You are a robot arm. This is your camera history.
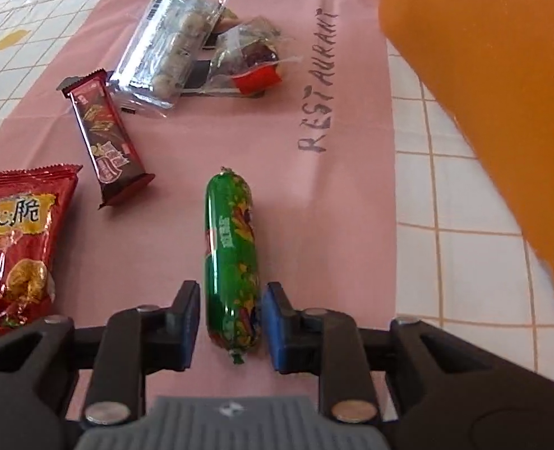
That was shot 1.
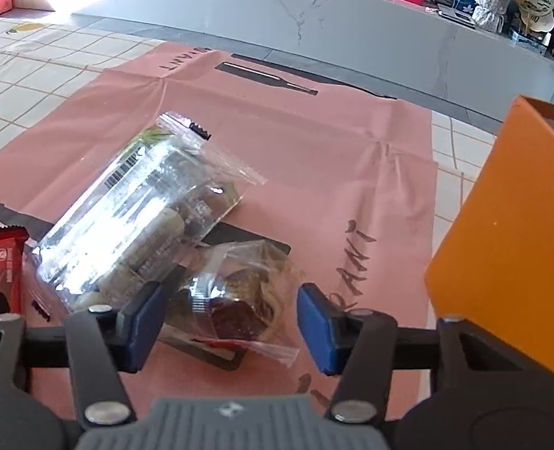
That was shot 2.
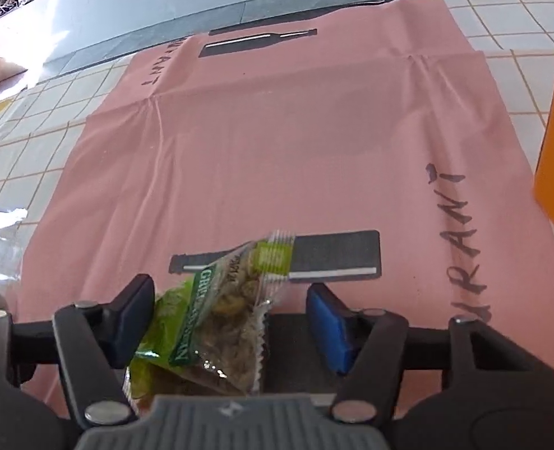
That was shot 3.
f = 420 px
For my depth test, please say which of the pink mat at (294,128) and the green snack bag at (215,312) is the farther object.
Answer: The pink mat.
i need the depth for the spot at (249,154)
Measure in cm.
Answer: 22.9 centimetres.
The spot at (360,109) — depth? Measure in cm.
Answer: 22.9 centimetres.
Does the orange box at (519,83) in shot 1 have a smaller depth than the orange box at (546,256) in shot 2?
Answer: No.
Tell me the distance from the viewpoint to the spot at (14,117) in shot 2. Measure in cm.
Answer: 26.7 centimetres.
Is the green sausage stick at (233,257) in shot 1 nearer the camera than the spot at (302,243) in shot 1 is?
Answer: Yes.
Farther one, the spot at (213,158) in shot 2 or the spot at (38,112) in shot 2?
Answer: The spot at (38,112) in shot 2.
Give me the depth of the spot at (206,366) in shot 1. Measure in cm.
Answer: 16.6 centimetres.
